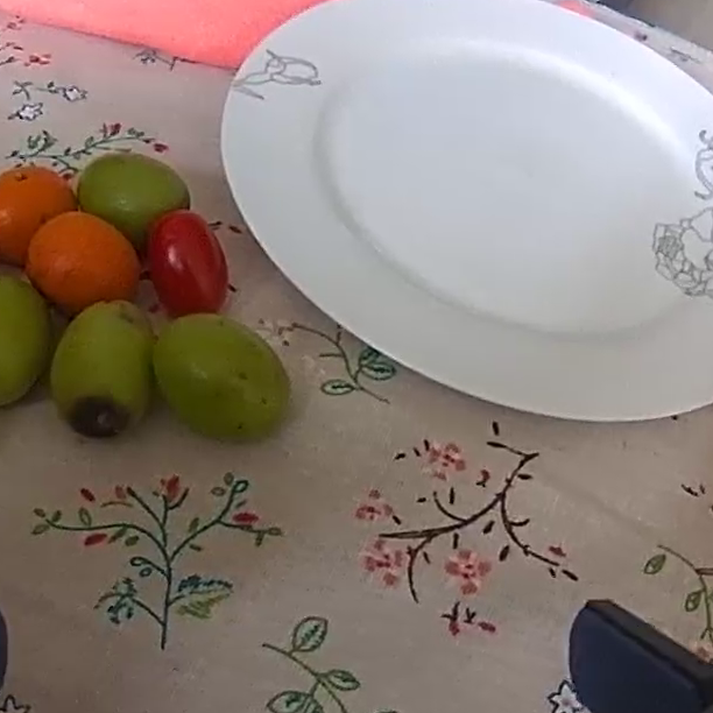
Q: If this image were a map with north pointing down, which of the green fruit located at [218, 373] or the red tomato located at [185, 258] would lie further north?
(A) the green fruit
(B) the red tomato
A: (A)
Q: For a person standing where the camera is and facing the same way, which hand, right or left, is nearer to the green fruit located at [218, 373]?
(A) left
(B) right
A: (A)
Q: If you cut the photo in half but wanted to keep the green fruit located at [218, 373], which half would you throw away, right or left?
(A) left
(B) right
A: (B)
